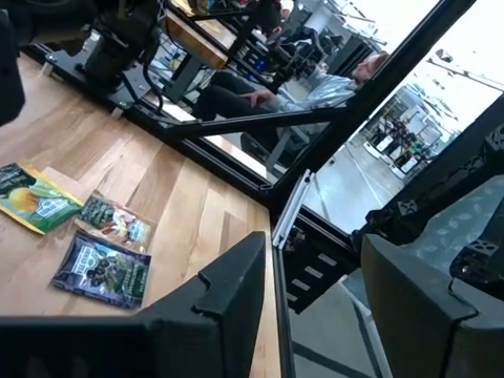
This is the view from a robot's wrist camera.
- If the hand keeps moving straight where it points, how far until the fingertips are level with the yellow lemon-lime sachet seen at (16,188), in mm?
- About 198 millimetres.
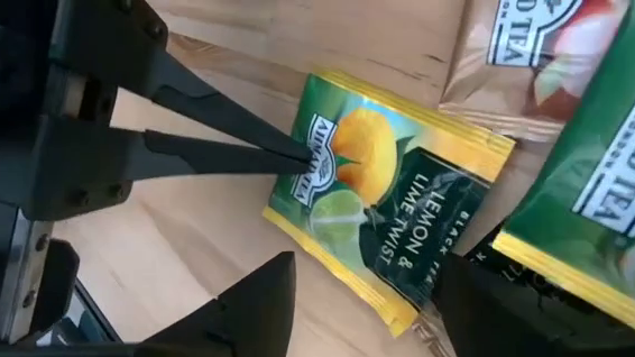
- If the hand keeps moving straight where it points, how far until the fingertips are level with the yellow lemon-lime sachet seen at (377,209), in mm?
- About 12 millimetres.
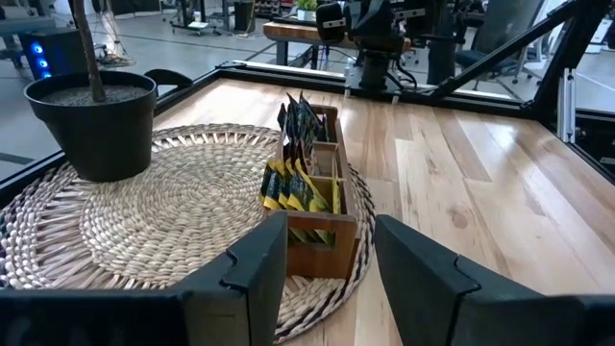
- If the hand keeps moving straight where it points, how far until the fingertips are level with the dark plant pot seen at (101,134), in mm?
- About 212 millimetres.
